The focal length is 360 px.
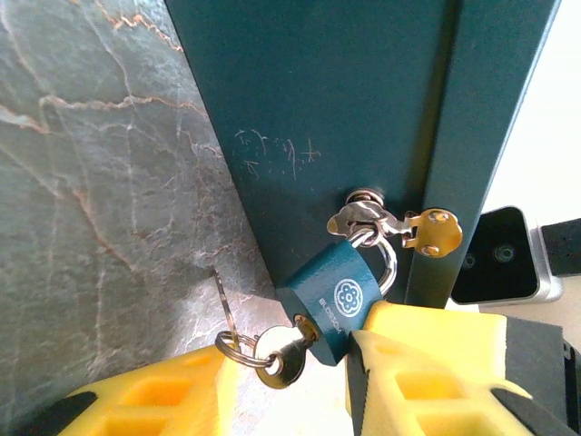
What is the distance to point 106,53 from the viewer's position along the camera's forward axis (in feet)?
0.21

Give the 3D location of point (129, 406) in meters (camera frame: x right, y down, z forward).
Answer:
(-0.027, 0.033, 0.062)

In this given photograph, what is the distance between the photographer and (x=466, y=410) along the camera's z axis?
2.29 inches

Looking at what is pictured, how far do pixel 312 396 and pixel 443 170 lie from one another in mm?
272

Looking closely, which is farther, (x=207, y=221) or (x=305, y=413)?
(x=305, y=413)

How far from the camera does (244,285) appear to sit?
138mm

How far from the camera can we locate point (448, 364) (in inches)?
2.85

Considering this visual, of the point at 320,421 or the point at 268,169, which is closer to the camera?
the point at 268,169

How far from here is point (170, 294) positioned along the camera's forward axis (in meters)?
0.09

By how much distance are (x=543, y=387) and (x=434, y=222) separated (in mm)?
57

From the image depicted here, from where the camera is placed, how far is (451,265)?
107mm

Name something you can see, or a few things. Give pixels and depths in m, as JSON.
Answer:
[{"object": "padlock", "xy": [331, 304], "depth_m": 0.093}]

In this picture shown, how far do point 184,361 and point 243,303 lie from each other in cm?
6.2

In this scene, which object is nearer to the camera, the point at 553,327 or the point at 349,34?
the point at 349,34

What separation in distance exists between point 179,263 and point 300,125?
1.89 inches

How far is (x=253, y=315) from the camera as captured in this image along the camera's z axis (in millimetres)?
151

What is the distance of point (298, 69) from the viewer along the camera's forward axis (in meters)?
0.08

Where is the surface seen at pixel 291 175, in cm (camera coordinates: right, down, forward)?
(0.2, -1.3, 10.6)
